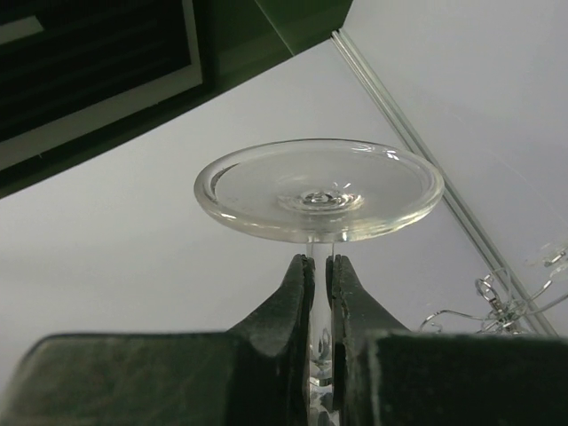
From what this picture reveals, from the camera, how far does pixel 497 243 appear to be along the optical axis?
820 mm

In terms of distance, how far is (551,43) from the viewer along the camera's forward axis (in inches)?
20.14

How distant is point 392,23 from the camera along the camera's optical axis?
0.768m

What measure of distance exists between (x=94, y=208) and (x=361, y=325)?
82.6 centimetres

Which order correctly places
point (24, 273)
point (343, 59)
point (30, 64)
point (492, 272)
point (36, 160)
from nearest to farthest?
1. point (24, 273)
2. point (492, 272)
3. point (343, 59)
4. point (30, 64)
5. point (36, 160)

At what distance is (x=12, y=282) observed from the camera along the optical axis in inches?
29.74

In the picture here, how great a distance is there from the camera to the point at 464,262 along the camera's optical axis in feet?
2.774

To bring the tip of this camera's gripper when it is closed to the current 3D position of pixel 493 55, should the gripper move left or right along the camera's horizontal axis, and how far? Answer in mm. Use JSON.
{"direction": "right", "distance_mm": 331}

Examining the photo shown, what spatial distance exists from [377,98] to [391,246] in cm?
35.7

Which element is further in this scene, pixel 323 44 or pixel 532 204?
pixel 323 44

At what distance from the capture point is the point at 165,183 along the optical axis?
0.832 m

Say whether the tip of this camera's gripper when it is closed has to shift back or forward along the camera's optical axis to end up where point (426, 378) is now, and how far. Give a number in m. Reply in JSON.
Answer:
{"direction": "back", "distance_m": 0.119}

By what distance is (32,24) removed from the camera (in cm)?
174.6

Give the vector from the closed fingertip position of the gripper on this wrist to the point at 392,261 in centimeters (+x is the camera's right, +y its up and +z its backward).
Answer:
(22.7, -8.7, -68.3)

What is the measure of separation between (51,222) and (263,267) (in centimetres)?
41.8

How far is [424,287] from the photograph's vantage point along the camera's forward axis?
2.702ft

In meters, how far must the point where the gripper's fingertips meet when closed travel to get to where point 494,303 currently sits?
0.346

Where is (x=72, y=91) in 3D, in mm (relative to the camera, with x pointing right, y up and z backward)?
(-1135, 655, -2195)

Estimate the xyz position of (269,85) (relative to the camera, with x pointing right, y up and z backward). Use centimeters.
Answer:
(-3.2, 29.9, -91.2)

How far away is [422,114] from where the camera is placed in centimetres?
82.9

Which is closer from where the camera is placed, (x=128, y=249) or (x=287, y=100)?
(x=128, y=249)

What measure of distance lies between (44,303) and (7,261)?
0.348ft

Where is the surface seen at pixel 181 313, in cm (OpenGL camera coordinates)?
(-19.7, -19.6, -76.8)

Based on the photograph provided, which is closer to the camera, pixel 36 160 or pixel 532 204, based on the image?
pixel 532 204

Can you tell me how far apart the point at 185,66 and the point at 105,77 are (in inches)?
18.45

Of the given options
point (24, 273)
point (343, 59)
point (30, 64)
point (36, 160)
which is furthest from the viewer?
point (36, 160)

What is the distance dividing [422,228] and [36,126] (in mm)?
2260
